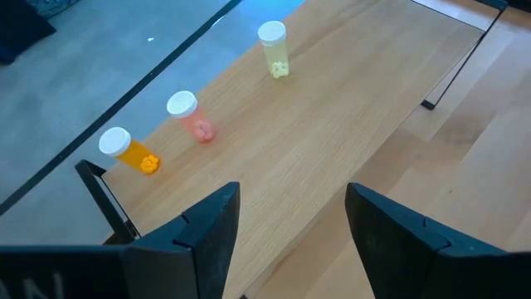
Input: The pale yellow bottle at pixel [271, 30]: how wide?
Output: 2.2 cm
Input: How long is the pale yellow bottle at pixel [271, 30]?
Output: 6.3 cm
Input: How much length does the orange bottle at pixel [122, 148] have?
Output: 6.4 cm
